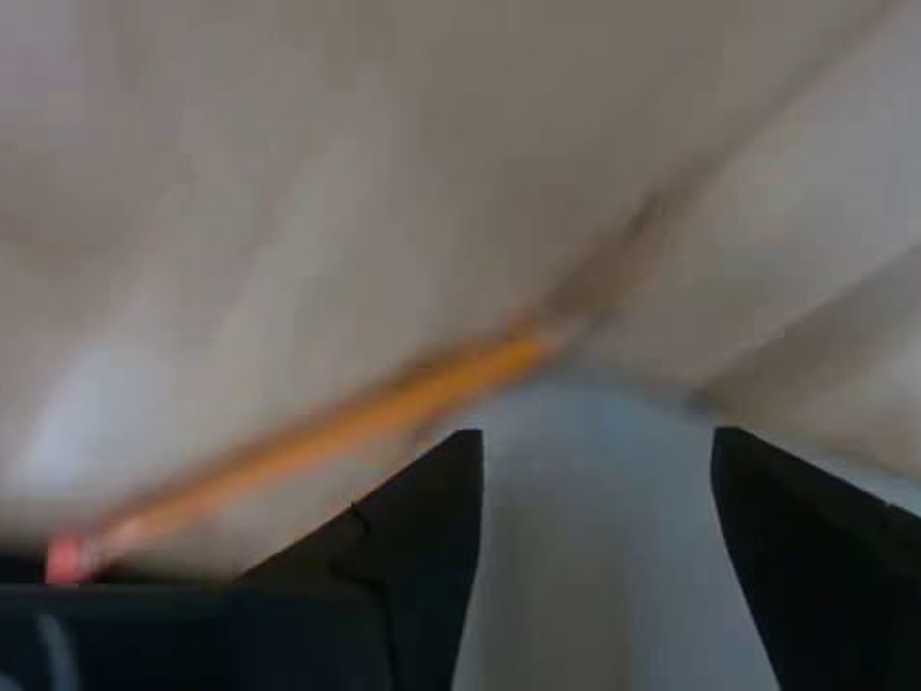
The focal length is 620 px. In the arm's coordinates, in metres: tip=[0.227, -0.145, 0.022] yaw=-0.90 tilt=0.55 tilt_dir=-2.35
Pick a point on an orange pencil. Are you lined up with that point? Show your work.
Orange pencil: pixel (311, 446)
Spot straight below the gripper: (585, 344)
Gap right in the picture ≈ -0.065 m
Gap up in the picture ≈ -0.034 m
Picture right, in the arm's axes = (cos(yaw), sin(yaw)) = (cos(-0.90), sin(-0.90)) = (0.622, -0.783)
Picture up, in the arm's axes = (-sin(yaw), cos(yaw)) = (0.783, 0.622)
Move = gap right * picture right + gap up * picture up = -0.065 * (0.622, -0.783) + (-0.034) * (0.783, 0.622) = (-0.067, 0.030) m
Target = tip + move = (0.227, -0.145) + (-0.067, 0.030) = (0.160, -0.115) m
Distance to move = sqrt((-0.067)^2 + 0.030^2) = 0.073 m
Lined up (within 0.02 m)? 0.073 >= 0.02, so no
